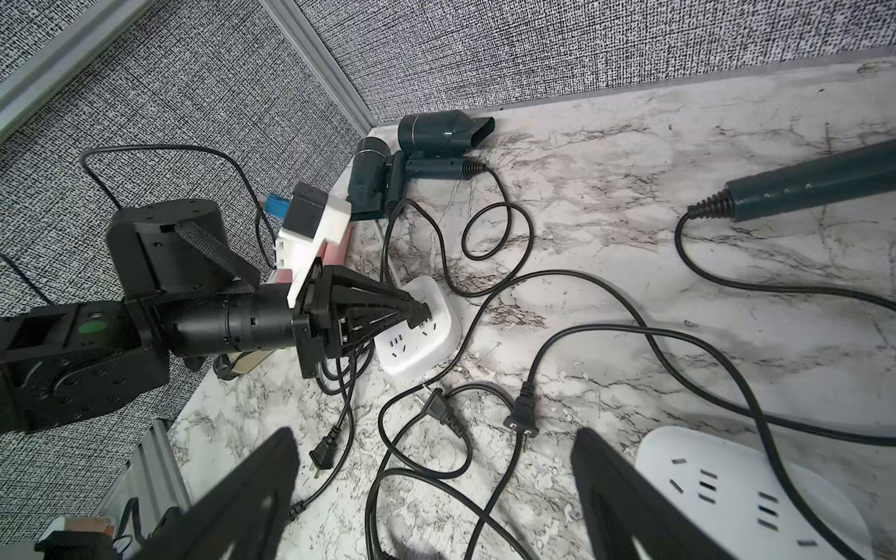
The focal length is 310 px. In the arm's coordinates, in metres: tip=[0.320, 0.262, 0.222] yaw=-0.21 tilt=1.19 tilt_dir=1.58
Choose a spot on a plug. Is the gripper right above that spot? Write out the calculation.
Plug: pixel (521, 421)
Going straight down, the gripper lands at: (570, 505)
Error right in the picture ≈ -0.023 m
Error up in the picture ≈ 0.054 m
Picture right, in the arm's axes = (cos(yaw), sin(yaw)) = (cos(-0.21), sin(-0.21)) = (0.978, -0.208)
Picture up, in the arm's axes = (-sin(yaw), cos(yaw)) = (0.208, 0.978)
Move = error right * picture right + error up * picture up = -0.023 * (0.978, -0.208) + 0.054 * (0.208, 0.978) = (-0.011, 0.058) m
New position = tip + move = (0.320, 0.262) + (-0.011, 0.058) = (0.309, 0.320) m
Length of the move = sqrt((-0.011)^2 + 0.058^2) = 0.059 m
Lined up (within 0.02 m)? 0.059 >= 0.02, so no
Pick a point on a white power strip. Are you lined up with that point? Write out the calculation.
White power strip: pixel (415, 348)
Going straight down, the gripper lands at: (570, 505)
Error right in the picture ≈ -0.125 m
Error up in the picture ≈ 0.134 m
Picture right, in the arm's axes = (cos(yaw), sin(yaw)) = (cos(-0.21), sin(-0.21)) = (0.978, -0.208)
Picture up, in the arm's axes = (-sin(yaw), cos(yaw)) = (0.208, 0.978)
Move = error right * picture right + error up * picture up = -0.125 * (0.978, -0.208) + 0.134 * (0.208, 0.978) = (-0.094, 0.157) m
New position = tip + move = (0.320, 0.262) + (-0.094, 0.157) = (0.226, 0.419) m
Length of the move = sqrt((-0.094)^2 + 0.157^2) = 0.183 m
Lined up (within 0.02 m)? 0.183 >= 0.02, so no
